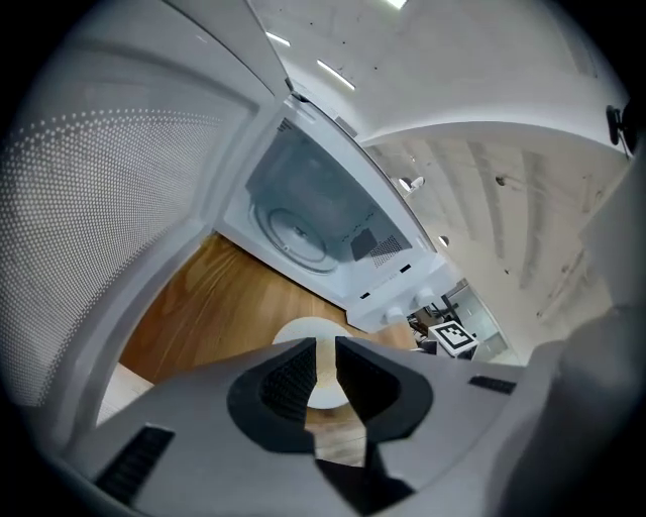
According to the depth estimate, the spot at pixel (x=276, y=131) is 0.157 meters from the camera.
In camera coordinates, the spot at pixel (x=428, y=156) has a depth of 3.526 meters.
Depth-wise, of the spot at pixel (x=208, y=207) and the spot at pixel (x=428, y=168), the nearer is the spot at pixel (x=208, y=207).
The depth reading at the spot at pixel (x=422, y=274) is 0.257 meters.
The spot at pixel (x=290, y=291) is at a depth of 0.299 meters.
